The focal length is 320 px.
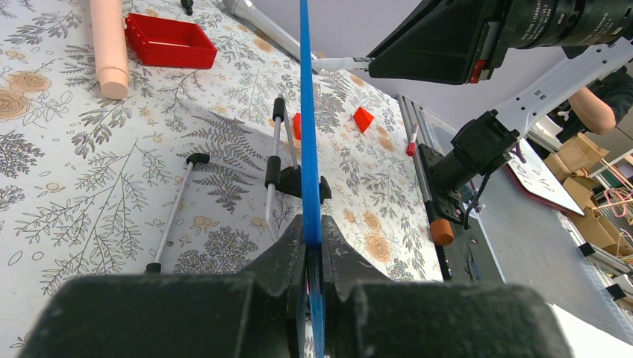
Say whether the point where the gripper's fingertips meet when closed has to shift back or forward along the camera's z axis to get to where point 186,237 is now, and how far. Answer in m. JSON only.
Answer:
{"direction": "forward", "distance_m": 0.139}

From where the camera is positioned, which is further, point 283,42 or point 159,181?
point 283,42

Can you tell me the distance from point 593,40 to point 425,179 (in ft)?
1.11

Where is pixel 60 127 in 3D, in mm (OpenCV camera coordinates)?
(-238, -51, 294)

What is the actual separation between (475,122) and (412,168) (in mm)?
135

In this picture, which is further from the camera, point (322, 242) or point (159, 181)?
point (159, 181)

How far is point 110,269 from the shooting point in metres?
0.24

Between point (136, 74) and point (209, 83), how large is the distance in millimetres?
94

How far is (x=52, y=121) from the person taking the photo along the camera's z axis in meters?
0.29

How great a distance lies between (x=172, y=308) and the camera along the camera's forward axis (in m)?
0.03

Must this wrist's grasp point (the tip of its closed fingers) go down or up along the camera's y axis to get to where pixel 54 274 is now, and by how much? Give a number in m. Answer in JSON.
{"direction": "down", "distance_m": 0.045}

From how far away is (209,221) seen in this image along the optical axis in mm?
312

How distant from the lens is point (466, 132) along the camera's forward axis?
0.53 m

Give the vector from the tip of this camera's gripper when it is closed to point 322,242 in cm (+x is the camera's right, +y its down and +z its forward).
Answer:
(0.4, 0.1, -4.3)

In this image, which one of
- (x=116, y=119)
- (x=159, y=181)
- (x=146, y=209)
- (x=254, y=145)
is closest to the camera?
(x=146, y=209)

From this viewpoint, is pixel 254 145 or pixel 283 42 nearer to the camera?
pixel 254 145

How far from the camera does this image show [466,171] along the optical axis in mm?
558

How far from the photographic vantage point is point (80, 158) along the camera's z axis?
0.28m

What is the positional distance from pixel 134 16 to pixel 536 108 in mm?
583

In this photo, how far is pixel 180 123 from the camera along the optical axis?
0.38 metres

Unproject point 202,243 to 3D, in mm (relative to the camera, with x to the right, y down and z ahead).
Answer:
(-105, 56, 293)

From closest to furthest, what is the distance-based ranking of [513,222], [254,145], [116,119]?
[116,119]
[254,145]
[513,222]

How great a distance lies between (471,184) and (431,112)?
276 mm

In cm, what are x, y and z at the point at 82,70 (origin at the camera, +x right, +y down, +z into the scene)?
(-26.0, -12.4, 35.0)

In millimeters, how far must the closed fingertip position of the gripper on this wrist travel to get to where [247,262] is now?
177

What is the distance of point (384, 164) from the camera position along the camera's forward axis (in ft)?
1.83

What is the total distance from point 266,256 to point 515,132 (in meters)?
0.53
